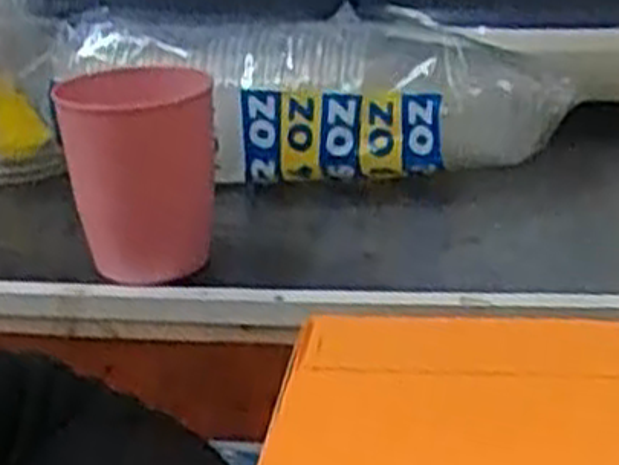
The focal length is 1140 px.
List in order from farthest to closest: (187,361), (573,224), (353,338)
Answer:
(573,224) > (187,361) > (353,338)

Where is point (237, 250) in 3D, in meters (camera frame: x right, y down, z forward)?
(-0.038, 0.009, 0.602)

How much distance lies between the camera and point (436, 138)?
63.1 cm

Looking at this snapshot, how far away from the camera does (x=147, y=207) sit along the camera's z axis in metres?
0.54

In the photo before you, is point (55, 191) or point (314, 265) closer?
point (314, 265)

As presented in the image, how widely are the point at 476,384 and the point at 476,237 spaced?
0.475 feet

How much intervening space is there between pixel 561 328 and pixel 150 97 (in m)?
0.21

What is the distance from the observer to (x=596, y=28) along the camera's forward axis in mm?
681

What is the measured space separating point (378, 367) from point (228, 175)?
0.23 metres

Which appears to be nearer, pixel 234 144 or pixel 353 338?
pixel 353 338

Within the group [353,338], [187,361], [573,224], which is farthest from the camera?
[573,224]

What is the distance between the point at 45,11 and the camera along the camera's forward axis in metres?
0.69

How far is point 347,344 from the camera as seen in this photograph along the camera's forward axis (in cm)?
49.0

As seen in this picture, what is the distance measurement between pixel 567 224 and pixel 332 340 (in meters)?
0.20

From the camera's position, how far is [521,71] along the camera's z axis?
61.8 centimetres

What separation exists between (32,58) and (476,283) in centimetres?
31.5

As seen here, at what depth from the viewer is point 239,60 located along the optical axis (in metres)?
0.66

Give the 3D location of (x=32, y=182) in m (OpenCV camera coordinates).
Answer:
(-0.167, -0.030, 0.689)

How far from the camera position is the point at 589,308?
0.51 metres

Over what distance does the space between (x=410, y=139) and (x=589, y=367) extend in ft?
0.69

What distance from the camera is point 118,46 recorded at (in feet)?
2.17

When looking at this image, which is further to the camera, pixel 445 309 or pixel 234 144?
pixel 234 144

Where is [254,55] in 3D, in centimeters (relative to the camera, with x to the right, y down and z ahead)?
(-3.2, -10.3, 66.8)
